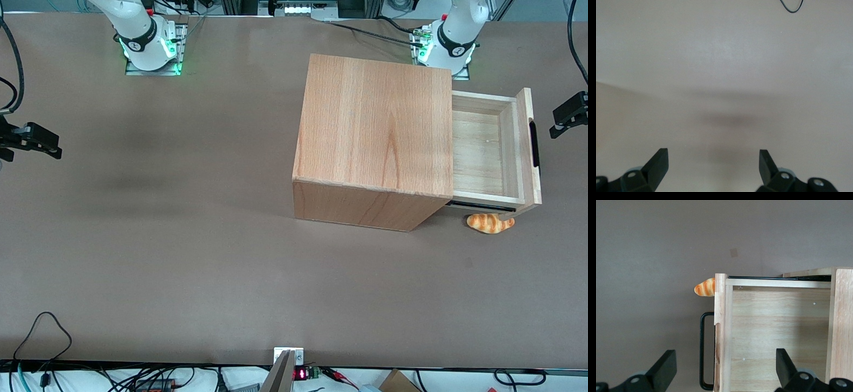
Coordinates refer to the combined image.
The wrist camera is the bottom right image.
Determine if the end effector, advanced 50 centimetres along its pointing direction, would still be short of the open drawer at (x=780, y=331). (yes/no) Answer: No
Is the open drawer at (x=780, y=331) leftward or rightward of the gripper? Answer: Right, judging by the image.
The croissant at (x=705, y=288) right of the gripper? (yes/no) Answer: No
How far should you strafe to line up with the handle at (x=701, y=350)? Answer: About 6.0 centimetres to the left.
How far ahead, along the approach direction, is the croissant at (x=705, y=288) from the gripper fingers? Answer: Still 40.7 centimetres.
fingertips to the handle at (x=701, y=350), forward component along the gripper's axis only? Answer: Approx. 16.9 centimetres.
